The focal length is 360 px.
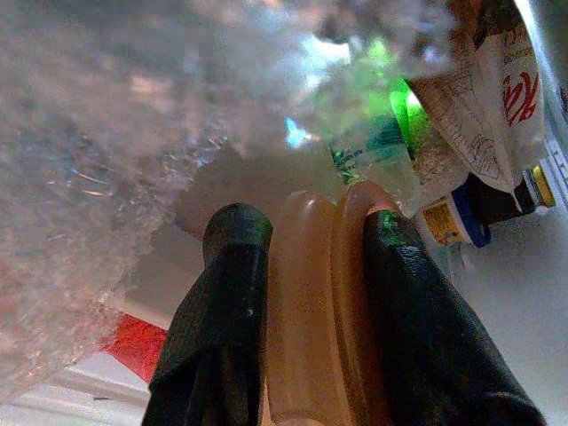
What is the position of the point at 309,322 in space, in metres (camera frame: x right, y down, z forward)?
(0.004, 0.022, 0.071)

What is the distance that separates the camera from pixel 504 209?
35.5cm

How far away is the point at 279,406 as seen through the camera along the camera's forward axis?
6.7cm

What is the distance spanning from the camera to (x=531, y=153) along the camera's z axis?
0.978 ft

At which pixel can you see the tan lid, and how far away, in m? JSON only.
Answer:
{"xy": [311, 311], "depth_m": 0.072}

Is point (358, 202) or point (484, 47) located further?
point (484, 47)

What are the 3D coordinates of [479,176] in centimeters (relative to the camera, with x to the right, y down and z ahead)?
(14.0, -2.6, 26.1)

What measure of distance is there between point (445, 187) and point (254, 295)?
0.309m

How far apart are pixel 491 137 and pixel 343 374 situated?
241 mm

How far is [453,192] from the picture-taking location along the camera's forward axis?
34.9 centimetres

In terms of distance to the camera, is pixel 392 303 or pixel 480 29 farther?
pixel 480 29

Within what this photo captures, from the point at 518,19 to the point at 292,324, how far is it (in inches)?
10.22

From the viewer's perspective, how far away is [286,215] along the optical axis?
92mm

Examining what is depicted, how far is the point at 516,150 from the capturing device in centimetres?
28.5

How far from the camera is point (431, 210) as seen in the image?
37.1 cm

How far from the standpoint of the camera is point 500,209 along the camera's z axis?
35.6 cm

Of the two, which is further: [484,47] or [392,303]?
[484,47]
